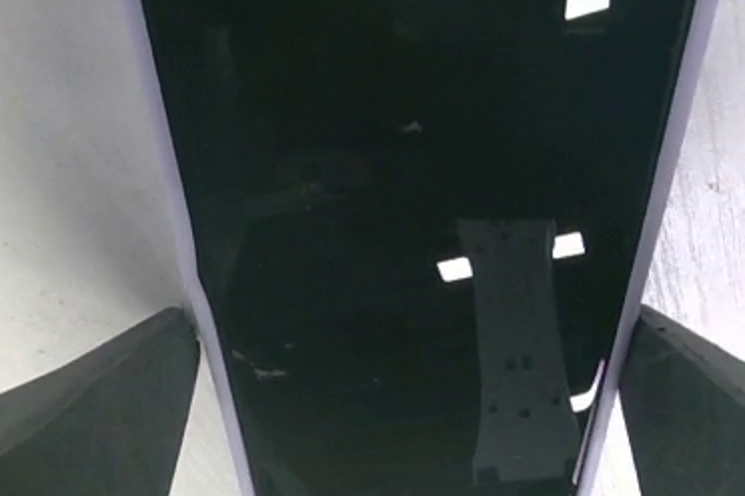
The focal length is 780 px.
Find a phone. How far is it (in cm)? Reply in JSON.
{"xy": [423, 51], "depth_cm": 10.2}
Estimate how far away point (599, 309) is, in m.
0.132
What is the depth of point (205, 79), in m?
0.105
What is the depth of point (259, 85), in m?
0.105
